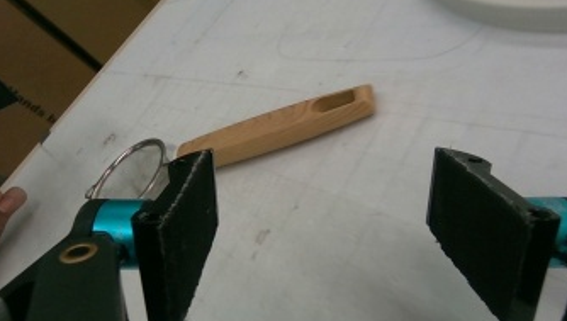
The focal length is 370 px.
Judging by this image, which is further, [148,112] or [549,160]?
[148,112]

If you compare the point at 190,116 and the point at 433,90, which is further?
the point at 190,116

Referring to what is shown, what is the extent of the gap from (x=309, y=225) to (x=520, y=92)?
0.327 feet

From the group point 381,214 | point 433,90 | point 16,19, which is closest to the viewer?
point 381,214

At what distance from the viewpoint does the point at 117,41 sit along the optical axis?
1759 mm

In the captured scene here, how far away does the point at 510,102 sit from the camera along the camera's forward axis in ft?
0.468

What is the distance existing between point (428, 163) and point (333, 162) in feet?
0.146

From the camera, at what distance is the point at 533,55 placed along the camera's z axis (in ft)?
0.487

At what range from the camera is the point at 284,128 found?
0.187 m

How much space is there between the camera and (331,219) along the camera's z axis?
158 mm

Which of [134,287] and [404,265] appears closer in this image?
[404,265]

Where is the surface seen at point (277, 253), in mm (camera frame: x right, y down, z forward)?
(-3, 41, 163)

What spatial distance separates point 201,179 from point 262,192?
103mm

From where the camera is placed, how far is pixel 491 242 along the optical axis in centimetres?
7.3

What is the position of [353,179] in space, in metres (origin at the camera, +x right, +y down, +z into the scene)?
(0.031, 0.008, 0.163)

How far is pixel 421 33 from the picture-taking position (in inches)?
7.59

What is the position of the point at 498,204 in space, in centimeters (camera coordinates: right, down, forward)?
(4.1, 0.8, 7.0)

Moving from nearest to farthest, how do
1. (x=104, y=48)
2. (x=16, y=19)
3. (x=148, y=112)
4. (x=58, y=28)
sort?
(x=148, y=112) < (x=16, y=19) < (x=58, y=28) < (x=104, y=48)

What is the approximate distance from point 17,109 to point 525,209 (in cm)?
195.4

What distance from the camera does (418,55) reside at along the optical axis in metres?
0.185

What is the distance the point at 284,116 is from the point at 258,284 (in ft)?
0.271

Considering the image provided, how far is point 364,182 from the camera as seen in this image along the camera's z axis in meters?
0.160

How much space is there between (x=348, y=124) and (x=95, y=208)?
0.131 m
